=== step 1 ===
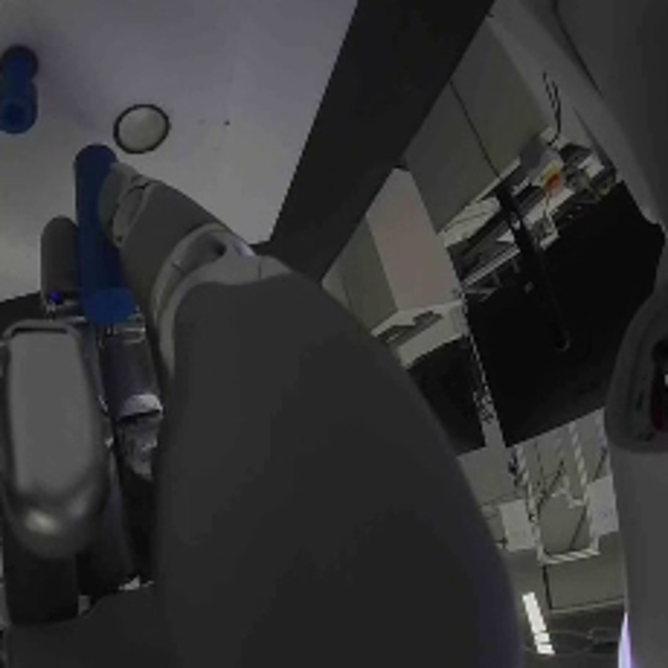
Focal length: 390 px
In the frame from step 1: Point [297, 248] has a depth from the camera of 286 mm.
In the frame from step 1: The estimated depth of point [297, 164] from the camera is 201 mm.
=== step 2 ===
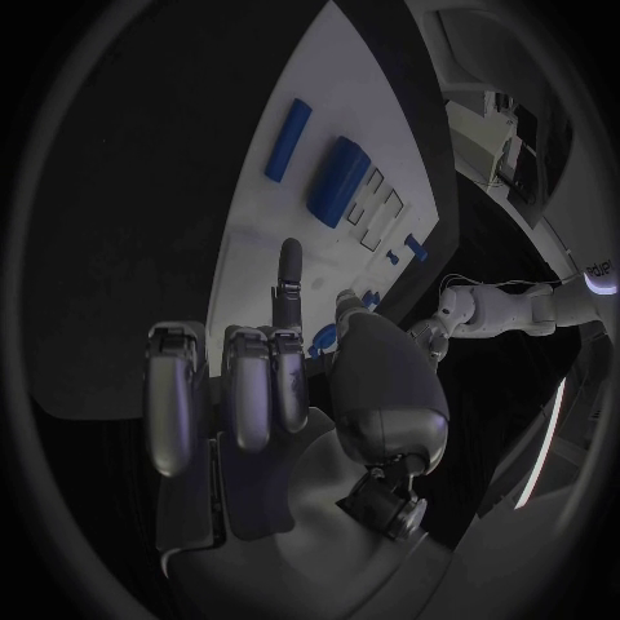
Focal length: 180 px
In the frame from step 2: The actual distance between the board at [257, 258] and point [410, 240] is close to 257 mm.
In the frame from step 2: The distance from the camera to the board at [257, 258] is 153 mm.
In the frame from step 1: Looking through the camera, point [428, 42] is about 168 mm away.
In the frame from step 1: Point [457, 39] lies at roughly 174 mm from the camera.
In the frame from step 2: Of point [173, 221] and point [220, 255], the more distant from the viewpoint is point [220, 255].
